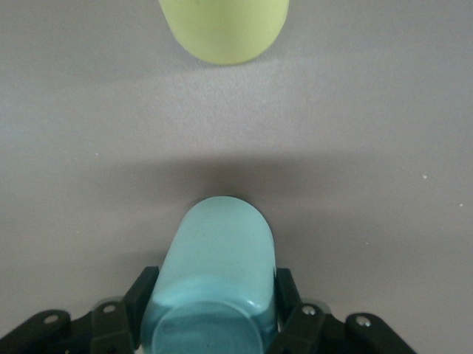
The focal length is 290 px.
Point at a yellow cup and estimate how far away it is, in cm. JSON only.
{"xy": [225, 32], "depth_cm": 13.6}
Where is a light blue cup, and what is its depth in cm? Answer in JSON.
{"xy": [211, 306], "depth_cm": 11.1}
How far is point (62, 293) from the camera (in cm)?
20.7
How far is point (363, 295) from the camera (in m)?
0.201
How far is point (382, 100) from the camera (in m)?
0.179
